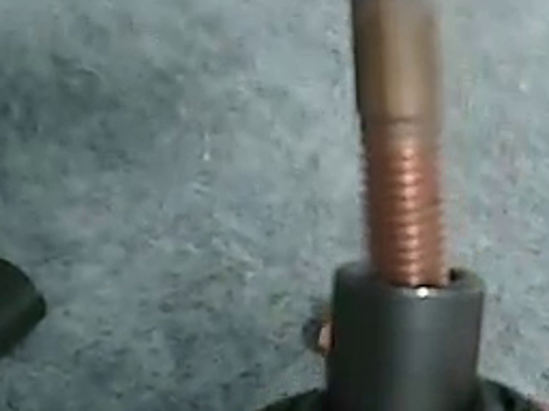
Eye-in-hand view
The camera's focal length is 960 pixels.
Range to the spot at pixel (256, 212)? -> roughly 0.257 m
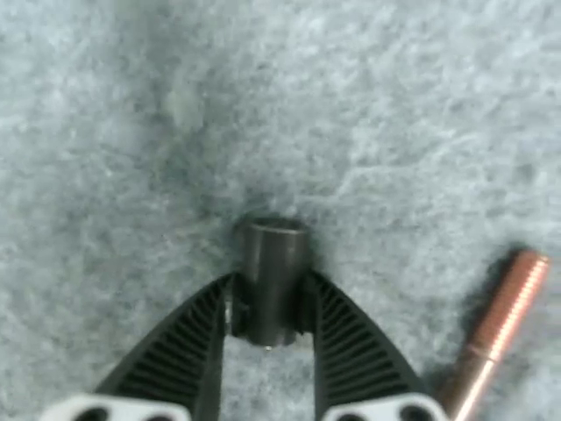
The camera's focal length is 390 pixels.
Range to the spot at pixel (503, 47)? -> roughly 0.100 m
